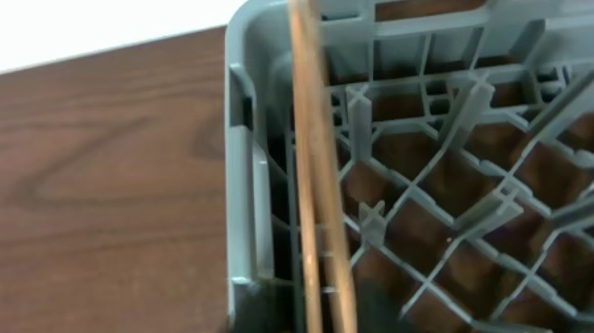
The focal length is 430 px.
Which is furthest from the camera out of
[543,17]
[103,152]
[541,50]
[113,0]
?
[103,152]

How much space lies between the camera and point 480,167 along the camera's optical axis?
246mm

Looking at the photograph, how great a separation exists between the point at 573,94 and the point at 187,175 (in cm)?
22.9

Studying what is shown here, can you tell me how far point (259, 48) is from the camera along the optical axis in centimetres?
21.8

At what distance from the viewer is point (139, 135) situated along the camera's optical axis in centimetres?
30.7

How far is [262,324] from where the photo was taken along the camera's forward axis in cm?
7.4

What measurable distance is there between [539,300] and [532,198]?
0.05m

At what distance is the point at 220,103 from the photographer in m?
0.30

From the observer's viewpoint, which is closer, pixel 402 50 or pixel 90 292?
pixel 402 50

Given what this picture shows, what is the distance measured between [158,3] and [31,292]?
209 millimetres

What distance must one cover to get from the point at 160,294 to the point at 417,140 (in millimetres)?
186

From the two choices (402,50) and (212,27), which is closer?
(402,50)

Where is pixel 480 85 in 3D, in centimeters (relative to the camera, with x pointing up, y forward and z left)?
(3.5, 18.2, -7.9)

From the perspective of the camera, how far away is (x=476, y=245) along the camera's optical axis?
0.782 ft

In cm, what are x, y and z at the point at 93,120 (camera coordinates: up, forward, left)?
(3.4, 31.7, 15.0)

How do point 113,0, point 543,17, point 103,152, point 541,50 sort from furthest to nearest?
point 103,152
point 113,0
point 541,50
point 543,17

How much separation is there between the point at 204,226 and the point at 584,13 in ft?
0.81

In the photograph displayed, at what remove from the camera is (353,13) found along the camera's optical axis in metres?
0.21

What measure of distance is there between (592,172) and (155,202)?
26.6cm

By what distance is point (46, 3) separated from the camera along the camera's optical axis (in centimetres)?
27.3

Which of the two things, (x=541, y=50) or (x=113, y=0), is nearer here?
(x=541, y=50)

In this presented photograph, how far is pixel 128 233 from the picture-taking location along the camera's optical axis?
0.942ft

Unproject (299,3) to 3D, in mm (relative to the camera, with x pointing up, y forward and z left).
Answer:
(78, 203, -1)
